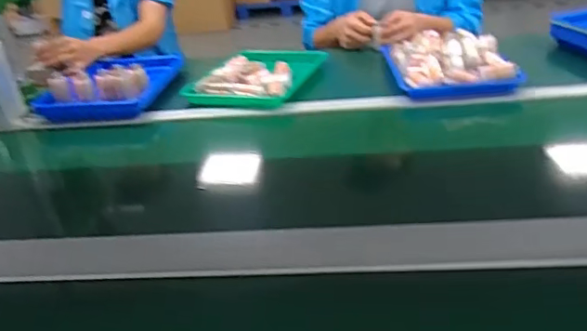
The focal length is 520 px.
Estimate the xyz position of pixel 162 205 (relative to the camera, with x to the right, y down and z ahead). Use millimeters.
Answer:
(-446, 137, 1772)

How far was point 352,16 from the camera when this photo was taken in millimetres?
1449

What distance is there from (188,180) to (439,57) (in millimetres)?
1939

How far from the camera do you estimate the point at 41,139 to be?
4.178 ft

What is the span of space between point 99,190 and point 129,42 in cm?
45.0

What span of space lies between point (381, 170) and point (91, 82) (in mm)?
1176

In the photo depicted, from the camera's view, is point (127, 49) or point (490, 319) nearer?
point (490, 319)

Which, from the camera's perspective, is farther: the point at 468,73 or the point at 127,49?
the point at 127,49

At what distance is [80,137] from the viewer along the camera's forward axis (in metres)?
1.40

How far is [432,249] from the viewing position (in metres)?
0.78

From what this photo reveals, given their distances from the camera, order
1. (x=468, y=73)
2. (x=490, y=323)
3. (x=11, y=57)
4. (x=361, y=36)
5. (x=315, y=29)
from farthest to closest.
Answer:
(x=315, y=29), (x=361, y=36), (x=11, y=57), (x=468, y=73), (x=490, y=323)

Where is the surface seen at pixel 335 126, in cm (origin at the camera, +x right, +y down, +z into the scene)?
(17.2, -15.7, 212.4)

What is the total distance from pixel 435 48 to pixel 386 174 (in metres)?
0.87

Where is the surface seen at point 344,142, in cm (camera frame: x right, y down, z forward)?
(20.6, -9.3, 212.9)

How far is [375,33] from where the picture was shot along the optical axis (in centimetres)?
142.2

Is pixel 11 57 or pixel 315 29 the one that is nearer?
pixel 11 57

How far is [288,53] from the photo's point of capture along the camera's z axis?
1.33 meters

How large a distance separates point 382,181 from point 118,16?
43.73 inches

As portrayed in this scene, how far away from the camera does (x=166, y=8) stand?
5.292ft

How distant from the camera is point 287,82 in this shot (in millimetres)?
1160

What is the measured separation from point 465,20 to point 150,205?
115.0cm

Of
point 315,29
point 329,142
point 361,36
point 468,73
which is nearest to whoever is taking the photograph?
point 468,73

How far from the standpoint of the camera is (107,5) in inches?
63.05
